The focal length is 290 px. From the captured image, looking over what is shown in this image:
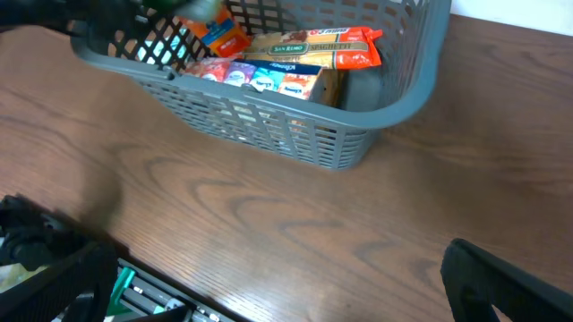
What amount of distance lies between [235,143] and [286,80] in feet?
0.658

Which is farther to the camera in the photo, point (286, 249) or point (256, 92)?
point (286, 249)

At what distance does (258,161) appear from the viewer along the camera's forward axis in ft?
1.870

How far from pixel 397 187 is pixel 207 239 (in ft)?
1.162

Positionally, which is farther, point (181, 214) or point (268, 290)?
point (181, 214)

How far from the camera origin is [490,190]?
48.8cm

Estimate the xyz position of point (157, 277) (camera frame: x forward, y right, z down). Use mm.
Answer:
(513, -225, 210)

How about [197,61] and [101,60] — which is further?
[197,61]

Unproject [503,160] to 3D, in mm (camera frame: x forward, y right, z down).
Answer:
(504, 385, 1)

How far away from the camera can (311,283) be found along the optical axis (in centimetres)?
47.4

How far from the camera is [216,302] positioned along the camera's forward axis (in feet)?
1.588

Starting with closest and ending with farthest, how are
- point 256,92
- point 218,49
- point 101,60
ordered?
point 256,92
point 101,60
point 218,49

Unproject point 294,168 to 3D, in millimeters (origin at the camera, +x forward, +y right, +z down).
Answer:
(554, 19, 17)

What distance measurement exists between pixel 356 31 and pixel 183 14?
11.05 inches

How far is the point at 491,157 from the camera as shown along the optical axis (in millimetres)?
508

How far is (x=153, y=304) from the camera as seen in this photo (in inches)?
19.22

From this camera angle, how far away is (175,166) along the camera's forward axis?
1.942 ft

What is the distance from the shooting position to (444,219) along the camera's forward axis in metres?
0.481

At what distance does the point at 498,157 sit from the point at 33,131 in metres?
0.988

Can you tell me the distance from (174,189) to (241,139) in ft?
0.585

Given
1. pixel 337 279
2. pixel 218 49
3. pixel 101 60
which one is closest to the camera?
pixel 101 60

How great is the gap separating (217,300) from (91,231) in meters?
0.293

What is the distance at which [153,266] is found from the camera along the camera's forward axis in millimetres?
523
